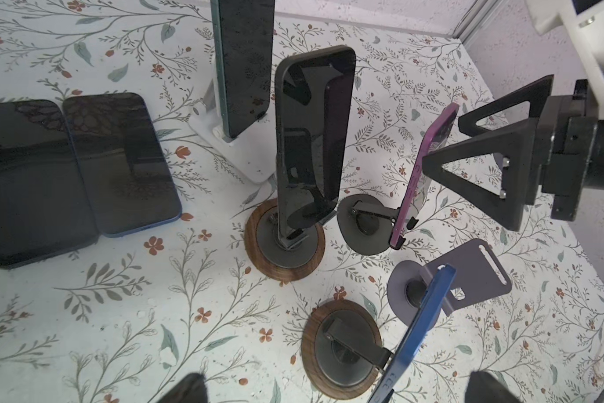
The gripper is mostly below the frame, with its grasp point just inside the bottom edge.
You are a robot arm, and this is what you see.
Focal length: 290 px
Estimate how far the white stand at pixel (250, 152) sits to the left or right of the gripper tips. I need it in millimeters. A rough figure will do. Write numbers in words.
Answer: Left by one hundred six millimetres
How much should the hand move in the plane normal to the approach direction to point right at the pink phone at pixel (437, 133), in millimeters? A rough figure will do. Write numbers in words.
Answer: Right by eighty-four millimetres / up by thirty-seven millimetres
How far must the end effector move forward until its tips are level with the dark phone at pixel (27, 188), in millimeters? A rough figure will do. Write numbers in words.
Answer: One hundred eighty-four millimetres
